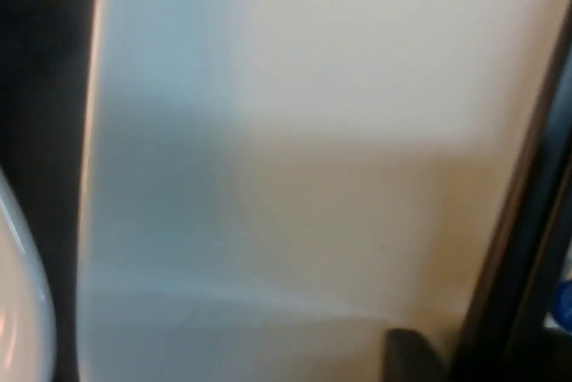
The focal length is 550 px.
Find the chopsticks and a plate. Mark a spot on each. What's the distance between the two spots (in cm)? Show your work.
Chopsticks: pixel (550, 153), depth ≈ 9.8 cm
Plate: pixel (267, 182), depth ≈ 11.1 cm
Offset in the image plane ≈ 5.0 cm
Depth offset = 11.1 − 9.8 = 1.3 cm
Total distance = √(offset in the image plane² + depth offset²) = √(5.0² + 1.3²) = 5.2 cm
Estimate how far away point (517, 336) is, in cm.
10.3
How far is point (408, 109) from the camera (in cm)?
10.6
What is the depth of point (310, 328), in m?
0.12
